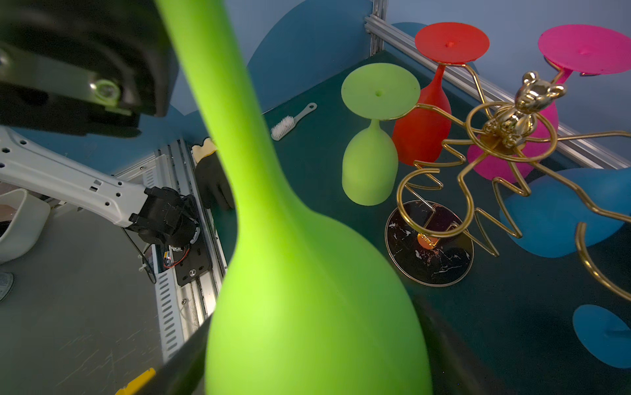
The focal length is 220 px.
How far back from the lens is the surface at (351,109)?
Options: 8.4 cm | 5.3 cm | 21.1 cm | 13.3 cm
21.1 cm
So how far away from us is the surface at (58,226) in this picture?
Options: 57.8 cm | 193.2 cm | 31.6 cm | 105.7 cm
57.8 cm
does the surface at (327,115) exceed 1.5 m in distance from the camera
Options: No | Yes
No
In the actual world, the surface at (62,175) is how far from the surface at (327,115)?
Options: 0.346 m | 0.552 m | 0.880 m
0.552 m
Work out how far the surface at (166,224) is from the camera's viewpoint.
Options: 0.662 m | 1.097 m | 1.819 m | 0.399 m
0.399 m
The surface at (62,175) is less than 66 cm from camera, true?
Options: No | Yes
Yes
